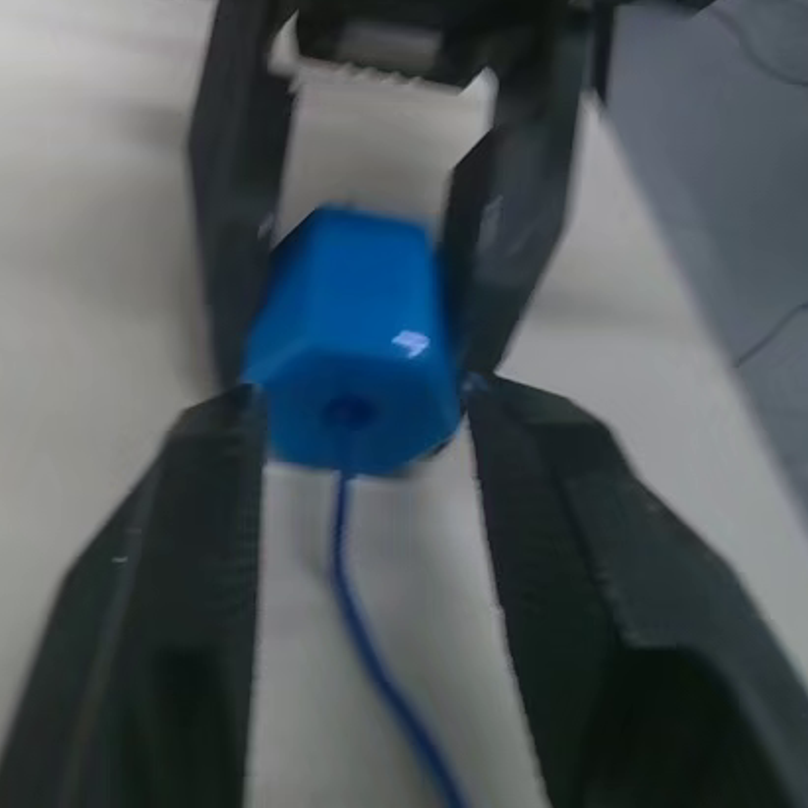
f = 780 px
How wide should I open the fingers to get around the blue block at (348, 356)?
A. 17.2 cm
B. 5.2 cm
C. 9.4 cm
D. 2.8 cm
D. 2.8 cm
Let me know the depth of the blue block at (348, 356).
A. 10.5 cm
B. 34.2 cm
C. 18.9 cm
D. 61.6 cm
A. 10.5 cm
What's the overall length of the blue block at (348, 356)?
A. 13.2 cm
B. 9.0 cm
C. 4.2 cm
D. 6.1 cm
C. 4.2 cm
